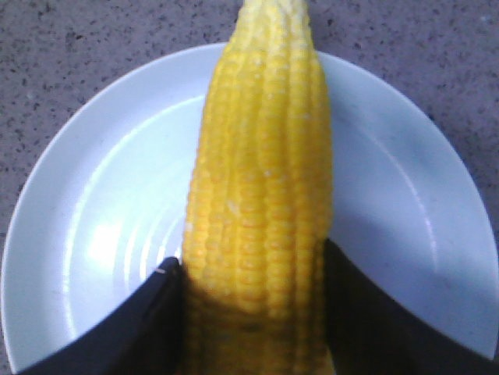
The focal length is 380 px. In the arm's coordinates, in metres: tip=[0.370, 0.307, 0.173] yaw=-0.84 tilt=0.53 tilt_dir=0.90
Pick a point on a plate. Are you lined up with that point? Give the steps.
Plate: pixel (93, 233)
Going straight down, the gripper lands at: (257, 284)
Error right in the image: about -0.073 m
Error up in the image: about 0.017 m
Image right, in the arm's axes = (cos(yaw), sin(yaw)) = (cos(-0.84), sin(-0.84)) = (0.667, -0.745)
Image up, in the arm's axes = (-sin(yaw), cos(yaw)) = (0.745, 0.667)
Move = error right * image right + error up * image up = -0.073 * (0.667, -0.745) + 0.017 * (0.745, 0.667) = (-0.036, 0.066) m
Target = tip + move = (0.370, 0.307) + (-0.036, 0.066) = (0.334, 0.373) m
Distance to move = sqrt((-0.036)^2 + 0.066^2) = 0.075 m
Lined up (within 0.02 m)? 0.075 >= 0.02, so no
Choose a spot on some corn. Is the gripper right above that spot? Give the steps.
Corn: pixel (262, 212)
Going straight down, the gripper lands at: (257, 284)
Error right in the image: about 0.003 m
Error up in the image: about 0.020 m
Image right, in the arm's axes = (cos(yaw), sin(yaw)) = (cos(-0.84), sin(-0.84)) = (0.667, -0.745)
Image up, in the arm's axes = (-sin(yaw), cos(yaw)) = (0.745, 0.667)
Move = error right * image right + error up * image up = 0.003 * (0.667, -0.745) + 0.020 * (0.745, 0.667) = (0.017, 0.011) m
Target = tip + move = (0.370, 0.307) + (0.017, 0.011) = (0.387, 0.318) m
Distance to move = sqrt(0.017^2 + 0.011^2) = 0.02025 m
Lined up (within 0.02 m)? 0.02025 >= 0.02, so no
